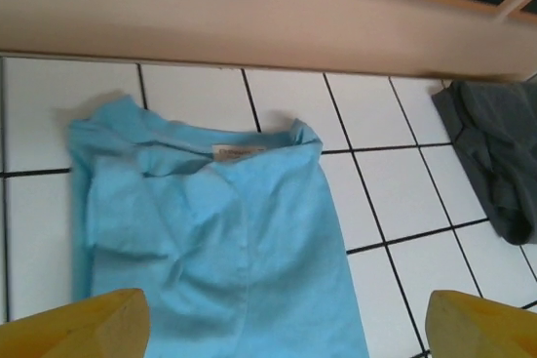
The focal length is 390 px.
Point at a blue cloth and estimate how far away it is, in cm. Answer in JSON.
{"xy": [230, 246], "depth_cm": 30.3}
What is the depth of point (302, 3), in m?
0.348
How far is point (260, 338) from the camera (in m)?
0.284
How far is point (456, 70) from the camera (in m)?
0.552
